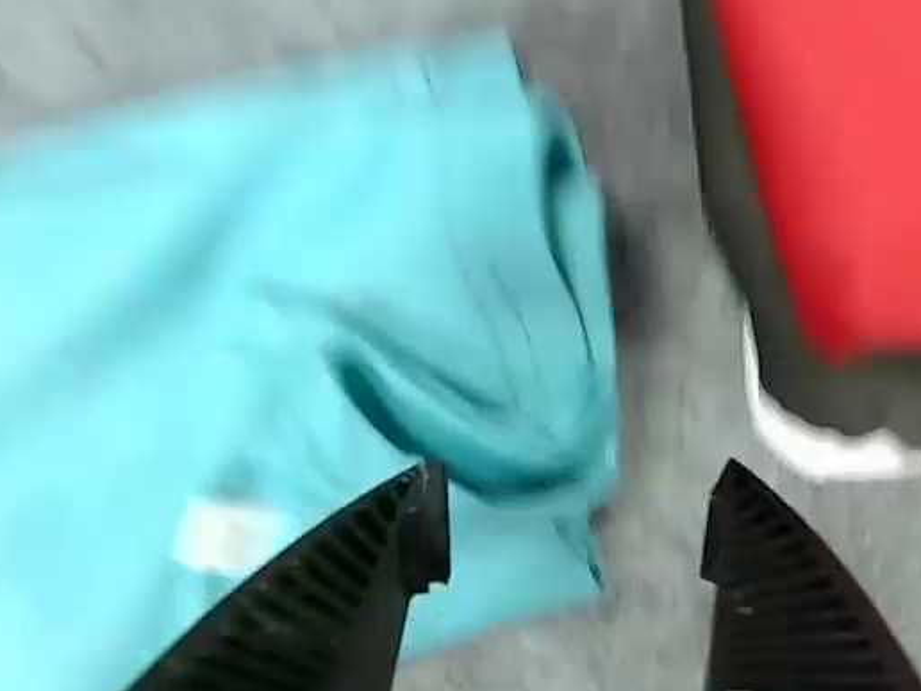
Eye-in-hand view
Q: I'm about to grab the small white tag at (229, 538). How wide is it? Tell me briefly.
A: The small white tag at (229, 538) is roughly 0.023 m across.
